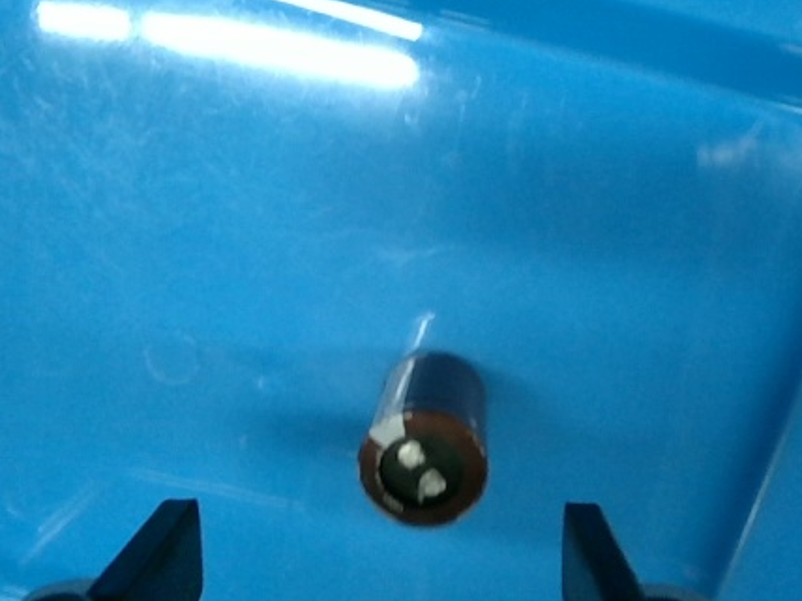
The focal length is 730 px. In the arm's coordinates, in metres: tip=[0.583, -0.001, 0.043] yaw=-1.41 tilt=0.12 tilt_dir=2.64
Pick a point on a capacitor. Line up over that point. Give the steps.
Capacitor: pixel (424, 437)
Spot straight below the gripper: (402, 462)
Error right in the image ≈ 0.010 m
Error up in the image ≈ 0.027 m
Image right, in the arm's axes = (cos(yaw), sin(yaw)) = (cos(-1.41), sin(-1.41)) = (0.160, -0.987)
Image up, in the arm's axes = (-sin(yaw), cos(yaw)) = (0.987, 0.160)
Move = error right × image right + error up × image up = 0.010 × (0.160, -0.987) + 0.027 × (0.987, 0.160) = (0.028, -0.006) m
Target = tip + move = (0.583, -0.001) + (0.028, -0.006) = (0.611, -0.007) m
Distance to move = √(0.028² + (-0.006)²) = 0.029 m
Lined up to begin with (within 0.02 m)? 0.029 ≥ 0.02, so no
